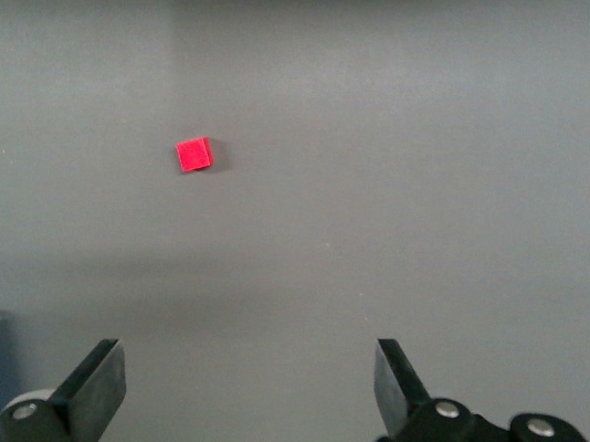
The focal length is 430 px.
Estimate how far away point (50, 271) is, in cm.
60.2
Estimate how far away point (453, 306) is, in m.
0.604
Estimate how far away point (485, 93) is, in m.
0.554
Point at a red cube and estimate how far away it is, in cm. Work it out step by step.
Location: (195, 154)
Edge pixels: (177, 159), (211, 150)
Size in pixels = √((211 - 177)² + (159 - 150)²) = 35 px
Physical size ≈ 4.4 cm
Depth = focal length · physical size / size in pixels = 430 · 4.4 / 35 = 54.1 cm
